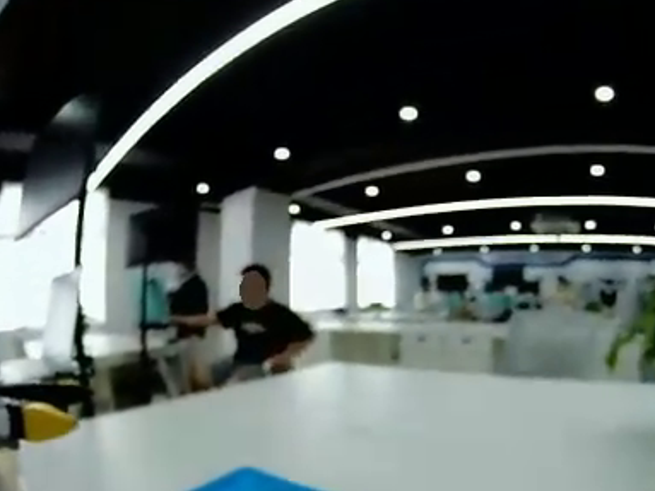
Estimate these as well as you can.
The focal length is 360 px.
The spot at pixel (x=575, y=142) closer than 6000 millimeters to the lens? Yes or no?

Yes.

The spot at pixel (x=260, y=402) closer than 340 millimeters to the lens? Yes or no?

No.

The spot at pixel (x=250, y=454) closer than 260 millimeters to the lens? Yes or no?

No.

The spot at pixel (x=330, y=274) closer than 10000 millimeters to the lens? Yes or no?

Yes.

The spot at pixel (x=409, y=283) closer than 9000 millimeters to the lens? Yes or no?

Yes.

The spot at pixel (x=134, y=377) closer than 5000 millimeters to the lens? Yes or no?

Yes.

